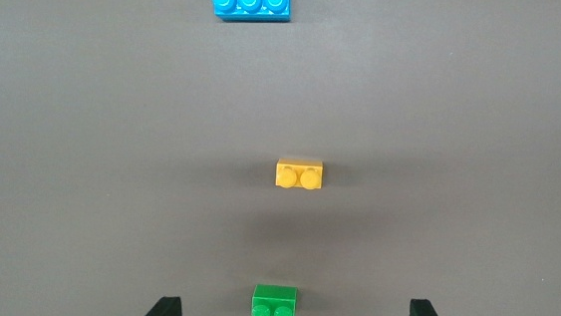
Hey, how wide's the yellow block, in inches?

1.4

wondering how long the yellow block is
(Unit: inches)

2.4

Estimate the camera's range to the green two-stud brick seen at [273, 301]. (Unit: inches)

22.2

